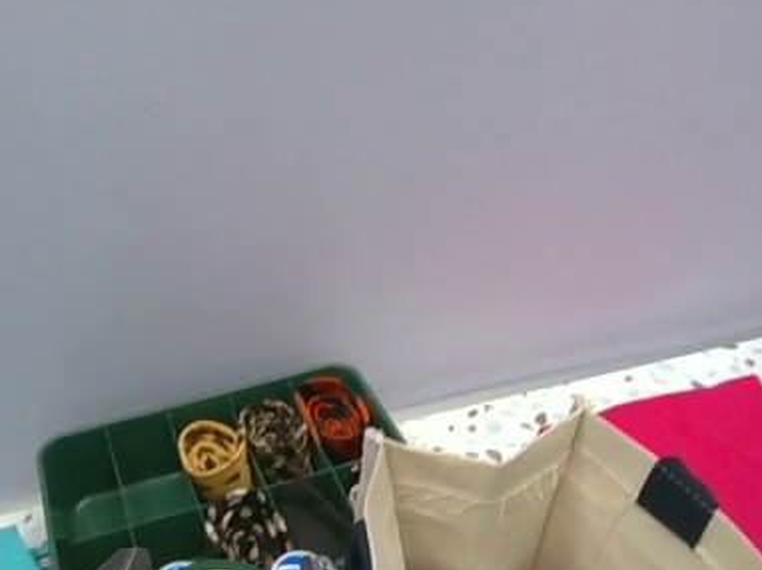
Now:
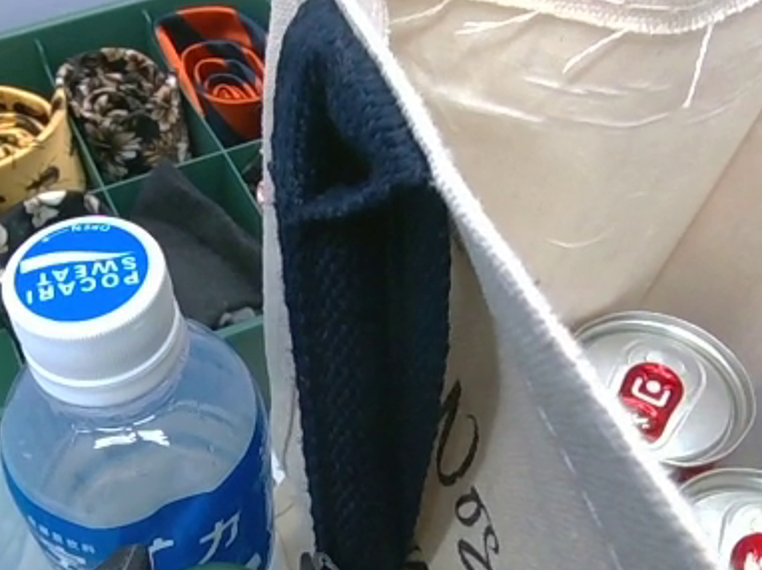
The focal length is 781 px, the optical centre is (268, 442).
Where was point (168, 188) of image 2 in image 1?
[301, 490]
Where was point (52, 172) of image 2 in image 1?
[237, 474]
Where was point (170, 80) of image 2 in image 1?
[303, 426]
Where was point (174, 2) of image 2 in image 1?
[305, 377]
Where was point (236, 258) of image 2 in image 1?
[336, 530]
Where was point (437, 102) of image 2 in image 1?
[418, 513]
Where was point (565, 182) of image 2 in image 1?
[468, 539]
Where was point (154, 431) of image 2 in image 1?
out of view
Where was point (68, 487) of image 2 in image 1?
out of view
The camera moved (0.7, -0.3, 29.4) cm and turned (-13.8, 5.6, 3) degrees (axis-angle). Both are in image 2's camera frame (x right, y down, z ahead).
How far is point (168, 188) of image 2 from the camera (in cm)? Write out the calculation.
In image 1: (301, 490)
Lens distortion: small
Without the rotation = (301, 490) rotated by (13.8, -5.6, -3) degrees = (222, 300)
Parallax in y = 300 - 188 = 112 px
Pixels from centre = 300 - 442 = -142 px
Depth = (focal length * move down - pixels from centre * move ahead) / parallax = (781 * (-0.3) - (-142) * 29.4) / 112 = (-234.3 - (-4174.8)) / 112 = 3940.5 / 112 = 35.2 cm
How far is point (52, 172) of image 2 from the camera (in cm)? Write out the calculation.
In image 1: (237, 474)
Lens distortion: small
Without the rotation = (237, 474) rotated by (13.8, -5.6, -3) degrees = (155, 287)
Parallax in y = 287 - 172 = 115 px
Pixels from centre = 287 - 442 = -155 px
Depth = (focal length * move down - pixels from centre * move ahead) / parallax = (781 * (-0.3) - (-155) * 29.4) / 115 = (-234.3 - (-4557)) / 115 = 4322.7 / 115 = 37.6 cm
